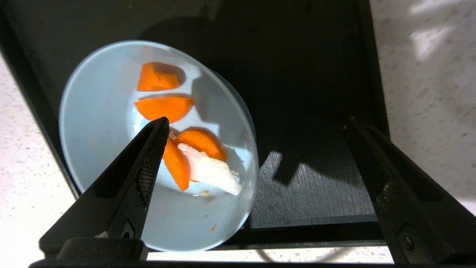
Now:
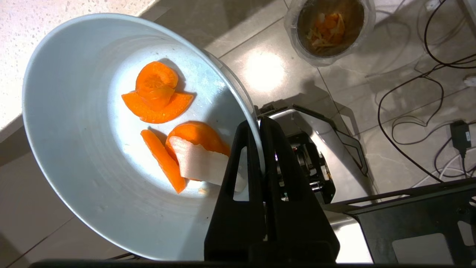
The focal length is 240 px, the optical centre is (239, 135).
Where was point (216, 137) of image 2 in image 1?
moved
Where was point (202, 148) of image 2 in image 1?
moved
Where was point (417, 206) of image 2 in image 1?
out of view
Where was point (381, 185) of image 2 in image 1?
out of view
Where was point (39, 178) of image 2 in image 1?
out of view
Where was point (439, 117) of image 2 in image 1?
out of view
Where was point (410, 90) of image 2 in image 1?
out of view
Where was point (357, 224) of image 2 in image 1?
out of view
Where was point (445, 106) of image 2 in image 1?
out of view
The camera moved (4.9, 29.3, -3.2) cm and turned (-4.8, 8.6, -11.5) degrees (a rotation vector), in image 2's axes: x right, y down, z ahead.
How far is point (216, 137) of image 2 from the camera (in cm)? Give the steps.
Match in image 1: it moved, so can't triangulate
Depth by eye ≈ 13.4 cm
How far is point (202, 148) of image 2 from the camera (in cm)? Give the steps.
Match in image 1: it moved, so can't triangulate
Depth by eye ≈ 13.2 cm
